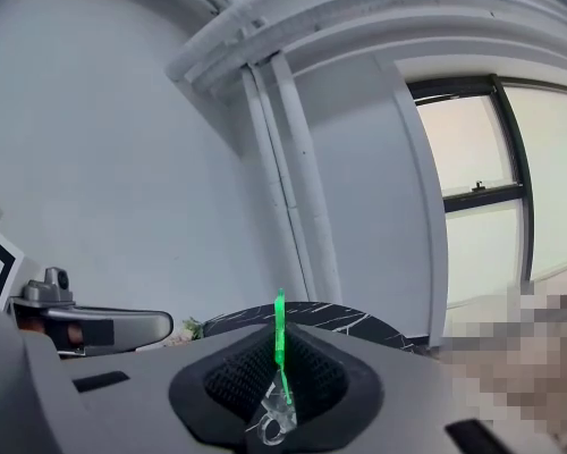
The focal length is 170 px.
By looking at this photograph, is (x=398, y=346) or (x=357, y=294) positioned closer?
(x=398, y=346)

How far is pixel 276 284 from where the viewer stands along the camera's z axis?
124.4cm

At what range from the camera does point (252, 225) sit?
3.944 feet

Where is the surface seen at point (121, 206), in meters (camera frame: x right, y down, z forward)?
(-0.608, -0.088, 0.503)

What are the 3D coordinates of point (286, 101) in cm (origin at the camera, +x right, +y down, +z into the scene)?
(1.7, -66.7, 80.8)

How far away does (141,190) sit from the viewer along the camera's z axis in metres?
0.58

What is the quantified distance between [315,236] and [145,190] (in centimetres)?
81.6

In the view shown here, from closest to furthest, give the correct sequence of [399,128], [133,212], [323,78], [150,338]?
[150,338], [133,212], [399,128], [323,78]

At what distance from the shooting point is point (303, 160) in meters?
0.80

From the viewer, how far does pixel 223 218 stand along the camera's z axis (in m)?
0.97

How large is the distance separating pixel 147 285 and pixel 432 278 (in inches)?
58.27

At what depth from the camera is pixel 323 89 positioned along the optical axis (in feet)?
2.98

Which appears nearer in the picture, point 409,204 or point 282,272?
point 409,204

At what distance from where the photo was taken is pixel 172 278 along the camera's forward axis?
0.64 m

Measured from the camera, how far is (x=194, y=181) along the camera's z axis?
0.82 meters

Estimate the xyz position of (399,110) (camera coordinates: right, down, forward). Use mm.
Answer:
(657, -667, 771)

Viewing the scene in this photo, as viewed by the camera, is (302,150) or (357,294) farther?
(357,294)

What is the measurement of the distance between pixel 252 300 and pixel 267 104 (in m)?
1.19

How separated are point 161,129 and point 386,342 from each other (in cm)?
118.1

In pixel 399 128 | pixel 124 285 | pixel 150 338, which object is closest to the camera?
pixel 150 338

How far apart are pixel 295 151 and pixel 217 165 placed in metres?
0.49

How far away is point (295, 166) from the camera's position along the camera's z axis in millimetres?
867

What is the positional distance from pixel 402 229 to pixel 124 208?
134.1 cm
